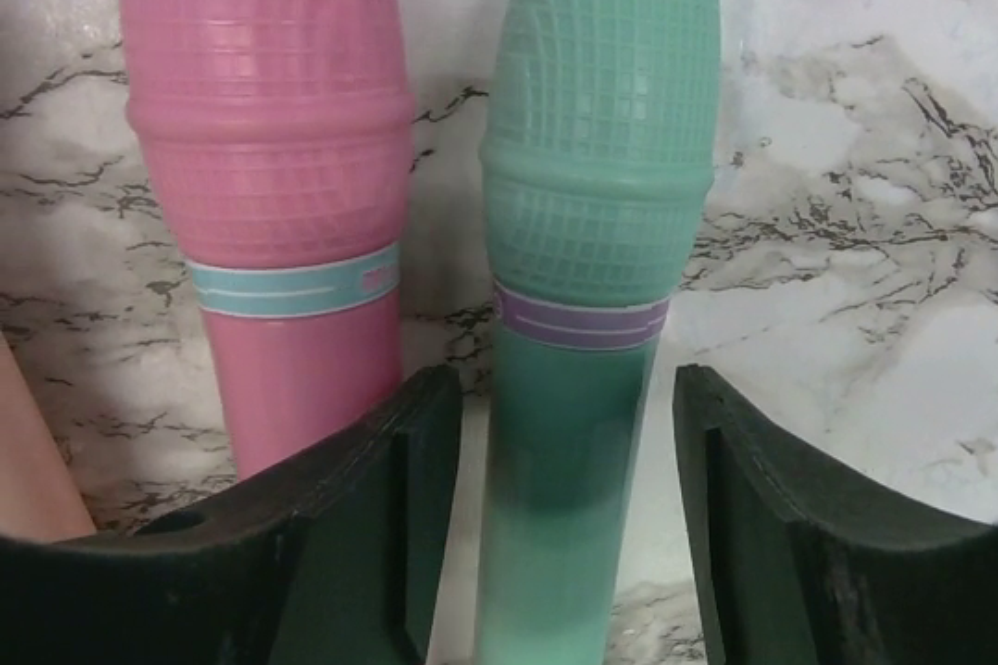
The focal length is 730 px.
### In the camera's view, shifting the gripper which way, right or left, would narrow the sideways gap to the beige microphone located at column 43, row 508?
left

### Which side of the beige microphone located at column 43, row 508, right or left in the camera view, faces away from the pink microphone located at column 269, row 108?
left

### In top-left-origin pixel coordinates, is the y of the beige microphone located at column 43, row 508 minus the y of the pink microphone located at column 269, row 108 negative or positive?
positive

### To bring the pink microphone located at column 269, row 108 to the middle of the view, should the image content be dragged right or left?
right

